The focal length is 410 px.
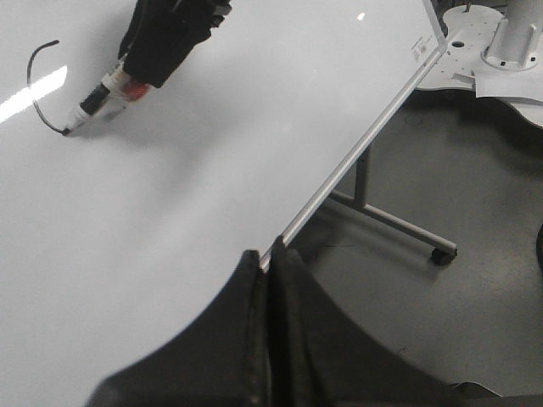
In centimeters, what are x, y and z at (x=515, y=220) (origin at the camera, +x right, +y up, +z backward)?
(80.3, -12.0, -138.6)

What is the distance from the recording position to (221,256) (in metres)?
0.460

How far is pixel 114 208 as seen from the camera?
38.6 centimetres

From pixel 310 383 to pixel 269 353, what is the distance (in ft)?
0.118

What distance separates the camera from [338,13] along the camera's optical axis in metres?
0.579

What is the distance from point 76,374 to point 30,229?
0.437 feet

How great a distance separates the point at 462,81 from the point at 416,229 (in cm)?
76.8

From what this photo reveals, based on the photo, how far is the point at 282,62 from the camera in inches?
20.34

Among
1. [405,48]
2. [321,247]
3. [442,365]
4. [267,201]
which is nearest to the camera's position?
[267,201]

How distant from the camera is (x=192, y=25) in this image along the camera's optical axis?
0.320m

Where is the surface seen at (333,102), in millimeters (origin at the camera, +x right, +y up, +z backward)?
(84, 114, -575)

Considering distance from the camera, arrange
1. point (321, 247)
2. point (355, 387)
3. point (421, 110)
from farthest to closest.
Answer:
point (421, 110)
point (321, 247)
point (355, 387)

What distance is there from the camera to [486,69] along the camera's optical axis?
1.696 m

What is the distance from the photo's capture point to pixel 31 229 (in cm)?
34.3

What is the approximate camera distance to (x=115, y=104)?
0.388m

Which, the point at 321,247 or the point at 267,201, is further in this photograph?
the point at 321,247

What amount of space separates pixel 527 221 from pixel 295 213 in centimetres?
117.5

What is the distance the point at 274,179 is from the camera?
20.03 inches

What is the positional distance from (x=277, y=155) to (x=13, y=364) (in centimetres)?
33.1

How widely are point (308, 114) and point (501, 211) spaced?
3.773 feet

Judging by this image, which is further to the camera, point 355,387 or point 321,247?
point 321,247

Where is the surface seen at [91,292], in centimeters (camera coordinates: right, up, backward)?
(-16.1, -9.6, -37.3)

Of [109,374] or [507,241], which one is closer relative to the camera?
[109,374]
